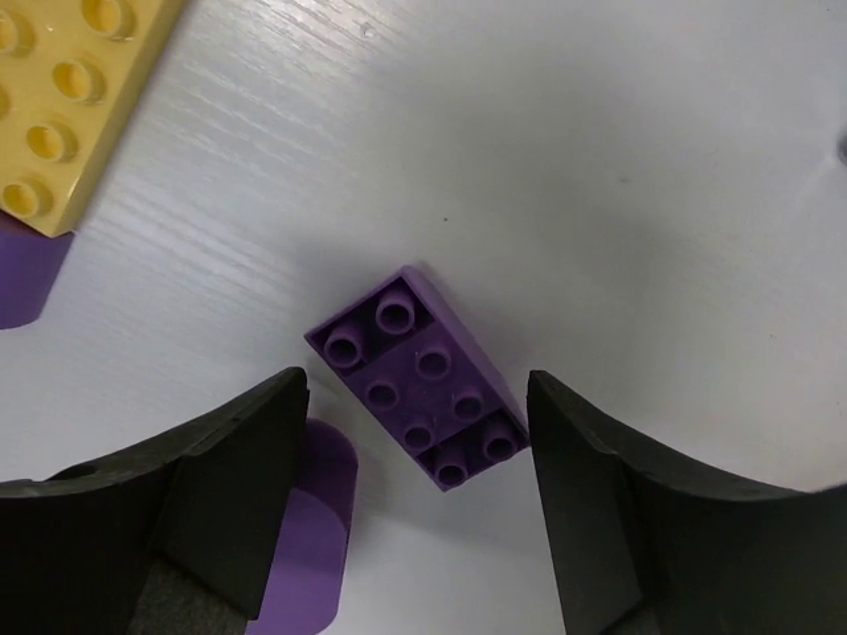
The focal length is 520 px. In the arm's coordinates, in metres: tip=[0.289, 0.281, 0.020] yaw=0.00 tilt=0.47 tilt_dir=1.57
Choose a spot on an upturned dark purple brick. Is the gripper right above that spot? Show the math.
Upturned dark purple brick: pixel (417, 377)
Going straight down, the gripper lands at: (414, 380)
Gap right in the image ≈ 0.001 m
Gap up in the image ≈ 0.009 m
Image right, in the arm's axes = (cos(yaw), sin(yaw)) = (cos(0.00), sin(0.00)) = (1.000, 0.000)
Image up, in the arm's axes = (-sin(yaw), cos(yaw)) = (0.000, 1.000)
Move = gap right × image right + gap up × image up = 0.001 × (1.000, 0.000) + 0.009 × (0.000, 1.000) = (0.001, 0.009) m
Goal = tip + move = (0.289, 0.281) + (0.001, 0.009) = (0.290, 0.290) m
Distance to move = √(0.001² + 0.009²) = 0.009 m
Lined up (within 0.02 m)? 0.009 < 0.02, so yes
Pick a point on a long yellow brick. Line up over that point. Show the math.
Long yellow brick: pixel (66, 107)
Going straight down, the gripper lands at: (414, 380)
Gap right in the image ≈ -0.078 m
Gap up in the image ≈ 0.074 m
Image right, in the arm's axes = (cos(yaw), sin(yaw)) = (cos(0.00), sin(0.00)) = (1.000, 0.000)
Image up, in the arm's axes = (-sin(yaw), cos(yaw)) = (0.000, 1.000)
Move = gap right × image right + gap up × image up = -0.078 × (1.000, 0.000) + 0.074 × (0.000, 1.000) = (-0.078, 0.074) m
Goal = tip + move = (0.289, 0.281) + (-0.078, 0.074) = (0.211, 0.355) m
Distance to move = √((-0.078)² + 0.074²) = 0.108 m
Lined up to begin with (within 0.02 m)? 0.108 ≥ 0.02, so no
